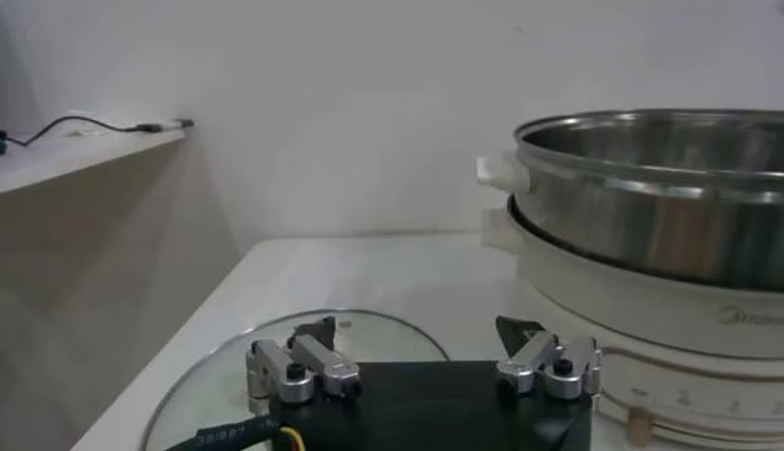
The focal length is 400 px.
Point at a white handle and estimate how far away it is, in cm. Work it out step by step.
Pixel: (502, 173)
Endpoints: (477, 171), (528, 171)
Size in pixels = 528 - 477 = 51 px
Real size ≈ 4.5 cm
Distance from the camera = focal length × real size / size in pixels = 400 × 4.5 / 51 = 35.3 cm
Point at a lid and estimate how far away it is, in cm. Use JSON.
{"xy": [205, 401], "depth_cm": 38.9}
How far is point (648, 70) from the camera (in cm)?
59.6
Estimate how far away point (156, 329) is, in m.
0.848
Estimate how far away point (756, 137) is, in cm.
41.3
